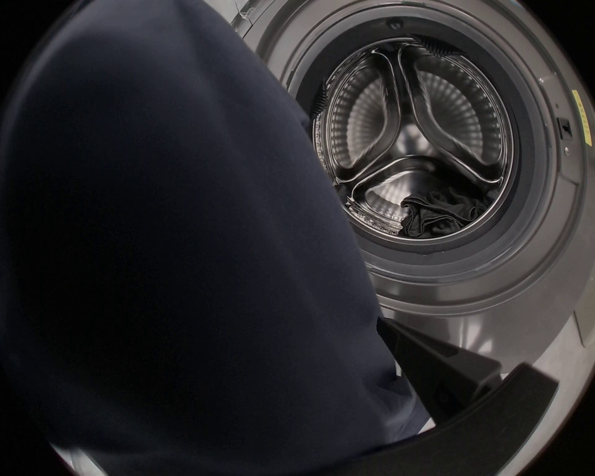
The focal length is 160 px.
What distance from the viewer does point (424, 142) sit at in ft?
0.931

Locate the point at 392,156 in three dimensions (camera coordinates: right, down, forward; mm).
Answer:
(245, -211, 357)

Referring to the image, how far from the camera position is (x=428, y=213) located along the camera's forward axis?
0.236 m

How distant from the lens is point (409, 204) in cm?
27.6

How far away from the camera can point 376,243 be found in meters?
0.238

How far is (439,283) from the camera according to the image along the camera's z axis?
16.4 centimetres

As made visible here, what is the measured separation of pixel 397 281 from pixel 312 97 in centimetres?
28.4

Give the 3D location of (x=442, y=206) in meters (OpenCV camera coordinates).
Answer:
(0.249, -0.054, 0.217)

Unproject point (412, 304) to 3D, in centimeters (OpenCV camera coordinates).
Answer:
(17.7, 10.4, 20.5)

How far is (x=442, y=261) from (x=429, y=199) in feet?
0.460

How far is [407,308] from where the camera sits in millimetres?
212

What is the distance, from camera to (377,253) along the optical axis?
22.2 centimetres

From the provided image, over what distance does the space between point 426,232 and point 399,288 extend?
0.390 ft

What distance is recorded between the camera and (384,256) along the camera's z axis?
21.6 cm

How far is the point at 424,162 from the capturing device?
31.2cm

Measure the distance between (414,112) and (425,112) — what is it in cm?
2.6
